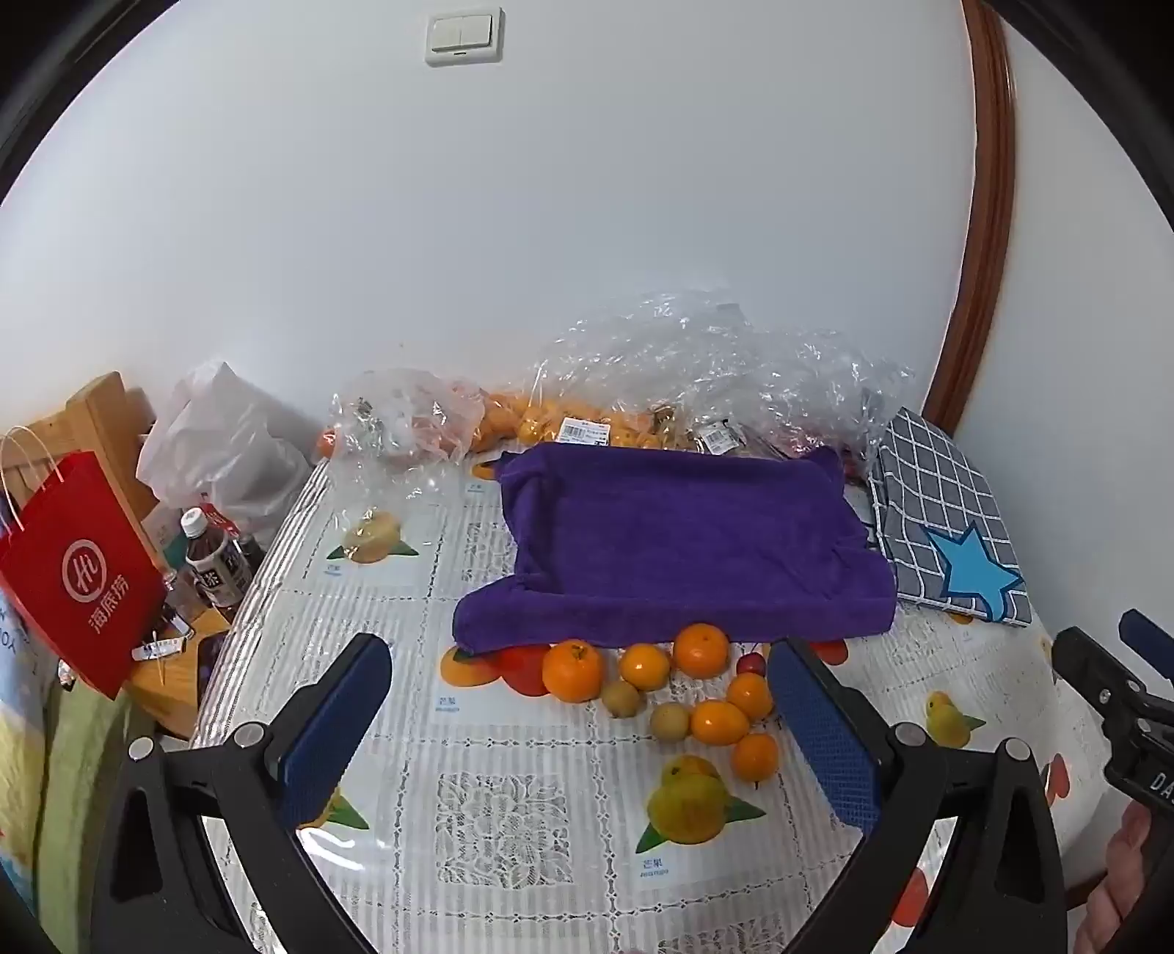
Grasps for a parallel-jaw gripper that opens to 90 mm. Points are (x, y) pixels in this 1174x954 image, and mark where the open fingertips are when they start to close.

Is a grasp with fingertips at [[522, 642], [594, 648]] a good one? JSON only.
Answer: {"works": false, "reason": "slips"}

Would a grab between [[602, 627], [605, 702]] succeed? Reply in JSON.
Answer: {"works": false, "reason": "slips"}

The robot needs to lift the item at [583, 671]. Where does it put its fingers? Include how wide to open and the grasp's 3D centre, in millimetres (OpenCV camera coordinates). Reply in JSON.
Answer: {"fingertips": [[528, 674], [617, 683]], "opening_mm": 62, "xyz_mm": [-5, 117, 294]}

